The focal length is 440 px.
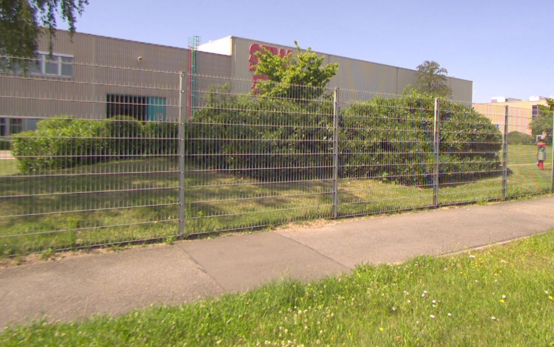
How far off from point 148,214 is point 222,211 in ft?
3.62

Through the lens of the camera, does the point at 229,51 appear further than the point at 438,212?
Yes

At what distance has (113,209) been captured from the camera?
665 cm

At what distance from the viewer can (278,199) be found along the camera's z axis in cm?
780

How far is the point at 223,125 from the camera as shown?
981 centimetres

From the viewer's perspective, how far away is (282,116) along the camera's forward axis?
9.73 metres

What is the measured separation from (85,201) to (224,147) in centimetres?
279

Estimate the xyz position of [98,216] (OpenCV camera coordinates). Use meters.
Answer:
(-2.50, 0.57, 6.49)

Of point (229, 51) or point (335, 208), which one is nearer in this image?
point (335, 208)

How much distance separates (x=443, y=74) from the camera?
216 ft

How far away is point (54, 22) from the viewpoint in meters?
8.24

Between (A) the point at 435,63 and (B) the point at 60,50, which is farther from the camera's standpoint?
(A) the point at 435,63

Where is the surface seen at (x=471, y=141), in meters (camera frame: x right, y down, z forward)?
(5.58, -0.88, 12.04)

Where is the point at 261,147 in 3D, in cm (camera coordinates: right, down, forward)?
(-29, -51, 878)

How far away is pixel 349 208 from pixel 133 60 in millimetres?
40817

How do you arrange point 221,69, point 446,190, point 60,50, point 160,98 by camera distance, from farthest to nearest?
1. point 221,69
2. point 160,98
3. point 60,50
4. point 446,190

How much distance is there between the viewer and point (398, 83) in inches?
2677

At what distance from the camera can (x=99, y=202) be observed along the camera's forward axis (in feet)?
22.8

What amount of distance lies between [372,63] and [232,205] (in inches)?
2395

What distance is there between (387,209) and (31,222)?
550cm

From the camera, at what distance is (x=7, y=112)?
1498 inches

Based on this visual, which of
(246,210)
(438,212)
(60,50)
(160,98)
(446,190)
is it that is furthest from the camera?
(160,98)

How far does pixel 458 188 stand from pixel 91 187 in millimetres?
8080
